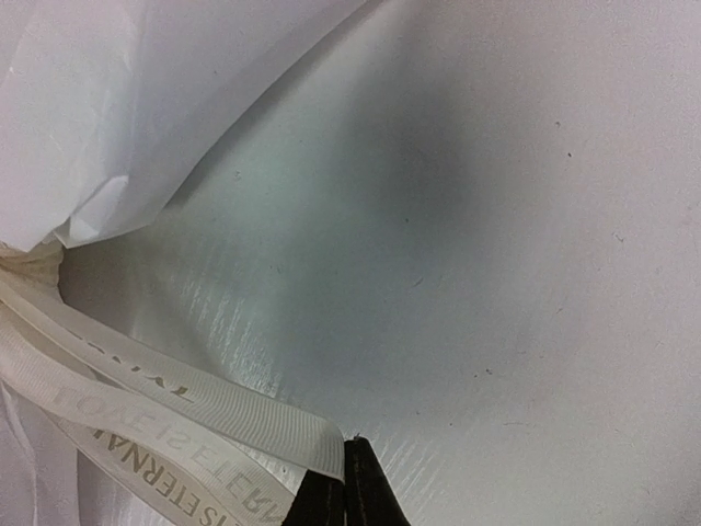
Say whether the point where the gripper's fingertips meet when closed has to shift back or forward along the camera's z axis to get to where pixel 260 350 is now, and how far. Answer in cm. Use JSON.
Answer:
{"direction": "forward", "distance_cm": 4.2}

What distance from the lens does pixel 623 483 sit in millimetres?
131

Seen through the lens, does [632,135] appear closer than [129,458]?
No

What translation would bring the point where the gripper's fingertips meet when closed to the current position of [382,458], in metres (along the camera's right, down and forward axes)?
(0.013, 0.025, 0.041)

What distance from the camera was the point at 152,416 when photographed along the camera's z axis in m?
0.091

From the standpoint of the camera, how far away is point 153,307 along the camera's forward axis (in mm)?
137

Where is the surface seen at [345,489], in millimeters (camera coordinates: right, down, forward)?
(1, 49, 72)

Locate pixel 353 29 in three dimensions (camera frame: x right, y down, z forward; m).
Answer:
(0.004, -0.092, 0.129)

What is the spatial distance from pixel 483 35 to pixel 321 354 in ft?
0.462

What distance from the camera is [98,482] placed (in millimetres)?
149

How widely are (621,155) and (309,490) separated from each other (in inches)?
6.52

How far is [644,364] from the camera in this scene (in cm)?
12.8

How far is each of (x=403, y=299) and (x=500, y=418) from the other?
0.207 feet

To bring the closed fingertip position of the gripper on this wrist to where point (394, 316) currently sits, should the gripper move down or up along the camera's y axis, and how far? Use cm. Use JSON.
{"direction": "up", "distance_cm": 3.3}

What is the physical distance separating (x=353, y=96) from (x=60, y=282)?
5.88 inches

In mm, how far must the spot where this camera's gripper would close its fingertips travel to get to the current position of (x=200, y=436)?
42

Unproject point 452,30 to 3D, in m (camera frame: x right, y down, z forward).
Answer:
(0.044, -0.093, 0.127)

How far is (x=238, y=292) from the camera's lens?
0.444 ft

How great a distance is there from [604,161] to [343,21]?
4.70 inches

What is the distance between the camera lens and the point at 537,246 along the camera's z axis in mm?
129

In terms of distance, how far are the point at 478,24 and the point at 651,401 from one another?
7.31 inches

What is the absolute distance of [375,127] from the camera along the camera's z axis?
0.427 feet

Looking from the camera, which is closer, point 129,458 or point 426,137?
point 129,458

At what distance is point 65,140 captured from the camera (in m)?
0.062
